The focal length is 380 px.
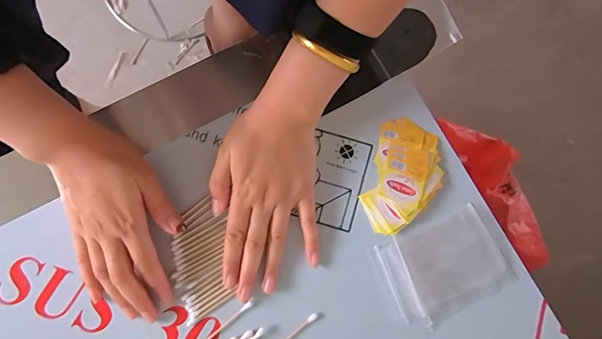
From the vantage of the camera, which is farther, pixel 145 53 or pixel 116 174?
pixel 145 53

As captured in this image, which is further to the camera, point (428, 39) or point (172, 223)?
point (428, 39)

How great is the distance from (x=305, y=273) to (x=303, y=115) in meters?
0.150

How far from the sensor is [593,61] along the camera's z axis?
1182 millimetres

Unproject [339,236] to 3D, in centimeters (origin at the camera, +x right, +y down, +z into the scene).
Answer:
(3.6, 6.4, 37.7)

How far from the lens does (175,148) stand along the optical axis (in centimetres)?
36.7

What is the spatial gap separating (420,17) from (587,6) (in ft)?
3.394

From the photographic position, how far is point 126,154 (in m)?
0.320

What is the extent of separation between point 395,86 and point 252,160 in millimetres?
166

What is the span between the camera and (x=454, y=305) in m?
0.376

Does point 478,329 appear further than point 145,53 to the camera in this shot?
No

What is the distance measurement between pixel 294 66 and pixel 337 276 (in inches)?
7.86

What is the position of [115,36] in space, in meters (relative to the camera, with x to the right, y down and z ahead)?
(-0.425, -0.304, 0.832)

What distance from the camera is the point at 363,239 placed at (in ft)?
1.237

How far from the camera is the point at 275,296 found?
14.36 inches

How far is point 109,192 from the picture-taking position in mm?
311

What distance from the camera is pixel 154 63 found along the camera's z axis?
832 mm

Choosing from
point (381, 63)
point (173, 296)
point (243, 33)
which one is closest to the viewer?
point (173, 296)

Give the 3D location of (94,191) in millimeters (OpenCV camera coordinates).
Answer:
(-173, 18, 309)

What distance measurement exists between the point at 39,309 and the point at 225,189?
0.673ft

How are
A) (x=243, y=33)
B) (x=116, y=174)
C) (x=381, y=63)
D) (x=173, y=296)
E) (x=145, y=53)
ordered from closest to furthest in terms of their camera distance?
(x=116, y=174), (x=173, y=296), (x=381, y=63), (x=243, y=33), (x=145, y=53)

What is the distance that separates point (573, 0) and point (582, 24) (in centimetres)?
7.5

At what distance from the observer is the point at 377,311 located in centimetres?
37.0
